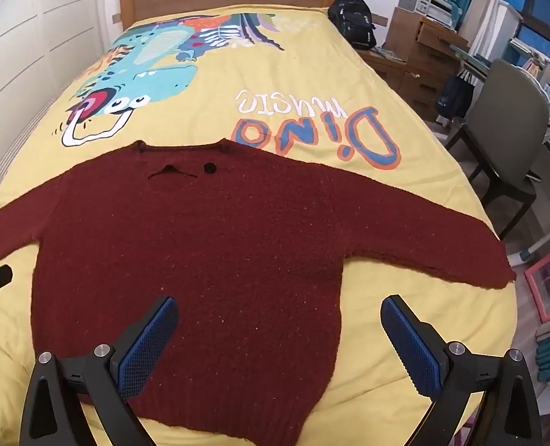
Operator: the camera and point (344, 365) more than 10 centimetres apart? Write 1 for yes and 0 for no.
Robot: 1
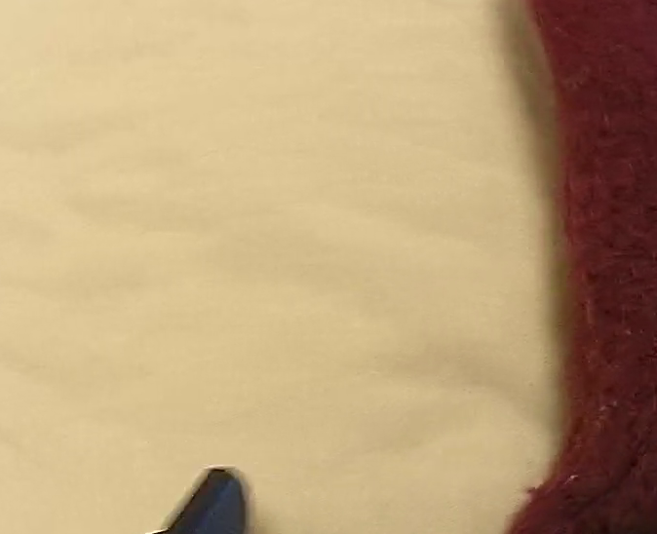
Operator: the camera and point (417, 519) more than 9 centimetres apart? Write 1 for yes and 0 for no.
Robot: 1
